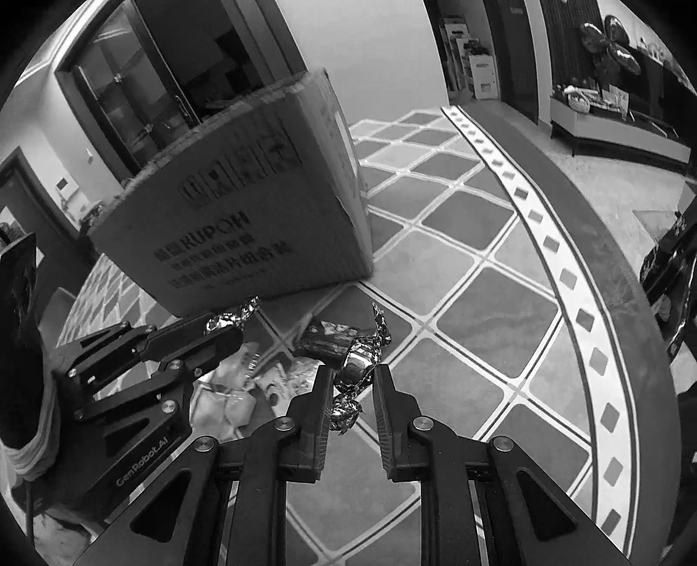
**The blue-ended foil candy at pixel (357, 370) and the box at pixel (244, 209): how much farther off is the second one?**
approx. 3.5cm

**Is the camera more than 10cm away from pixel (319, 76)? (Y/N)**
Y

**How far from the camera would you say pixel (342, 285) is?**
approx. 21.7cm

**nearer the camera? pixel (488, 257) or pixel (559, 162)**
pixel (488, 257)

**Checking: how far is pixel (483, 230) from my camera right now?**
approx. 20.6cm

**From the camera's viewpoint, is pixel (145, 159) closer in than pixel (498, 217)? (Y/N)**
N

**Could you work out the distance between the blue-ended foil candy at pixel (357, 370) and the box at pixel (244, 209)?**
approx. 11.7cm

